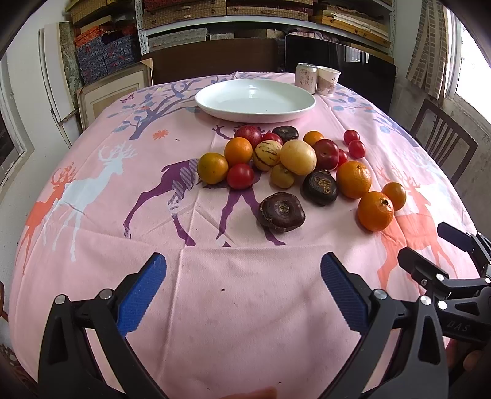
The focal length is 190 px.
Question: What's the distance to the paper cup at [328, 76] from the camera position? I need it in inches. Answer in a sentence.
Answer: The camera sees the paper cup at [328, 76] at a depth of 15.9 inches.

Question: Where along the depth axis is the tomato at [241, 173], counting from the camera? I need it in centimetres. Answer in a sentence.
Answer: The tomato at [241, 173] lies at roughly 20.8 centimetres from the camera.

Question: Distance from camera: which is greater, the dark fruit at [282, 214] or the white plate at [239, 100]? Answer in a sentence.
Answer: Between the dark fruit at [282, 214] and the white plate at [239, 100], the greater distance from the camera belongs to the white plate.

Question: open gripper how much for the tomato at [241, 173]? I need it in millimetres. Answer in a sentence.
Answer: The tomato at [241, 173] is roughly 30 millimetres across.

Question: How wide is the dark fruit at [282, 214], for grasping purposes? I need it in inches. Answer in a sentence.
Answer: The breadth of the dark fruit at [282, 214] is about 1.7 inches.

